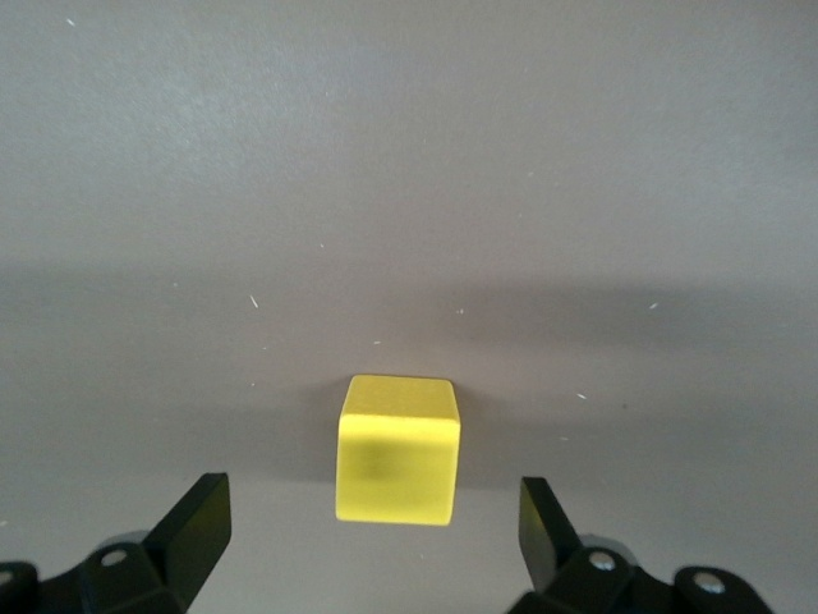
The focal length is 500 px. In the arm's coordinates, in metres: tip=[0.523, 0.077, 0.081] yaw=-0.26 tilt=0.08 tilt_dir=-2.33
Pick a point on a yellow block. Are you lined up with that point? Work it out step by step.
Yellow block: at (399, 427)
Spot straight below the gripper: (388, 439)
Offset right in the image ≈ 0.005 m
Offset up in the image ≈ 0.004 m
Image right, in the arm's axes = (cos(yaw), sin(yaw)) = (cos(-0.26), sin(-0.26)) = (0.966, -0.257)
Image up, in the arm's axes = (-sin(yaw), cos(yaw)) = (0.257, 0.966)
Move = offset right · image right + offset up · image up = 0.005 · (0.966, -0.257) + 0.004 · (0.257, 0.966) = (0.006, 0.003) m
Goal = tip + move = (0.523, 0.077) + (0.006, 0.003) = (0.529, 0.080) m
Distance to move = √(0.006² + 0.003²) = 0.007 m
Lined up (within 0.02 m)? 0.007 < 0.02, so yes
